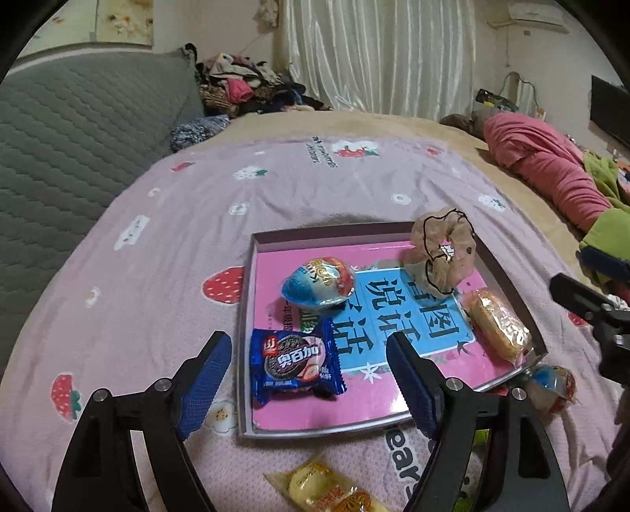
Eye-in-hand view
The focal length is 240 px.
Input: For the surface at <260, 288> and the surface at <206, 98>, whose distance to the camera is larger?
Output: the surface at <206, 98>
Input: depth of the surface at <319, 374>
Output: 0.175 metres
Input: Say whether the surface at <514, 238> sits closer to the lens than the surface at <260, 106> does. (yes/no)
Output: yes
Input: How far is the surface at <411, 377> from where the picture was taken?
Output: 0.083 metres
Input: depth from camera for the surface at <492, 284>
Output: 0.251 metres
